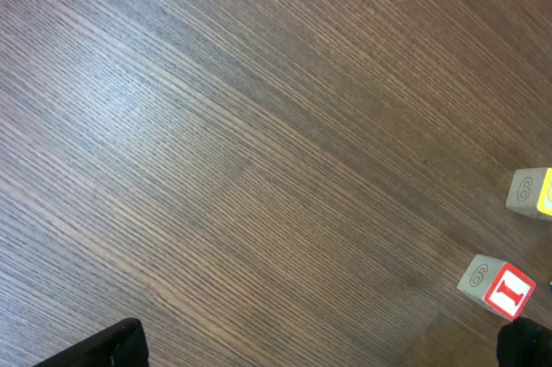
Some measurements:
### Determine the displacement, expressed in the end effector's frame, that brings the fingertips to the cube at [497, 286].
107 mm to the right, 77 mm down, 118 mm forward

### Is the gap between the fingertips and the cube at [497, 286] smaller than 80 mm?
no

